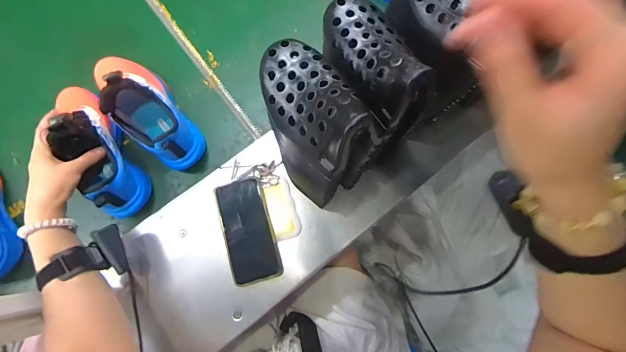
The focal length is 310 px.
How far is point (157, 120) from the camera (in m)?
0.449
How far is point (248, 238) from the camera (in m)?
0.479
